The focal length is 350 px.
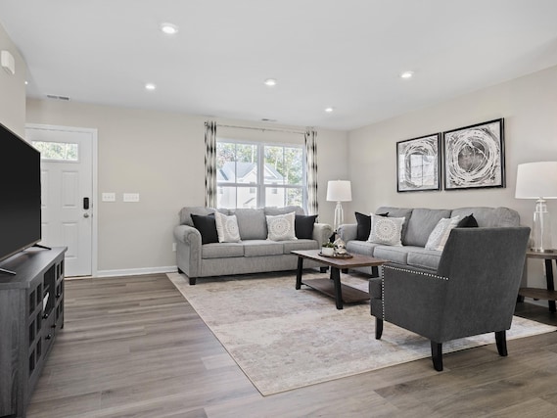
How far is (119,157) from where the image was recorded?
5.04 meters

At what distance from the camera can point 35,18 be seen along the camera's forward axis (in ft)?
8.57

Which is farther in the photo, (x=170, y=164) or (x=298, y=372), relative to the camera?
(x=170, y=164)

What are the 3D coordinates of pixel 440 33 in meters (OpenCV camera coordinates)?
(1.32, -1.42, 2.93)

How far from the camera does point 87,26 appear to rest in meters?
2.75

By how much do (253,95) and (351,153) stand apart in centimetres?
277

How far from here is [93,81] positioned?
396 cm

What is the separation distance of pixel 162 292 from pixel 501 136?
14.0 feet

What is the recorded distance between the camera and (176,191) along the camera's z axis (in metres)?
5.36

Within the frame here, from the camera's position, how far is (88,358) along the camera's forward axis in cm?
229

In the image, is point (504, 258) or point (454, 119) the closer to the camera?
point (504, 258)

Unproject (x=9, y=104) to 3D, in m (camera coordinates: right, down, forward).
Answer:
(-2.28, -0.89, 2.92)

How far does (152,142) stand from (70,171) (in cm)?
117

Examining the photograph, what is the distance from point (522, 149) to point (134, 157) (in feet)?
16.1

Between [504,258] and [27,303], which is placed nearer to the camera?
[27,303]

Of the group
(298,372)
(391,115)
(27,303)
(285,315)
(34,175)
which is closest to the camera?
(27,303)

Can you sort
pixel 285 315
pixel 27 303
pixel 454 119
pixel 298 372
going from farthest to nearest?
pixel 454 119, pixel 285 315, pixel 298 372, pixel 27 303

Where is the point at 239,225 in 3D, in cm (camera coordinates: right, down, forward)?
(-60, 25, 537)

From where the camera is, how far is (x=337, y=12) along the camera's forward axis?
2597mm

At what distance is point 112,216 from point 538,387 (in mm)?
4915

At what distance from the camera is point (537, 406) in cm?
182

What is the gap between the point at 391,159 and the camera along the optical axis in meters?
5.78

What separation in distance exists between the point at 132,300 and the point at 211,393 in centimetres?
218
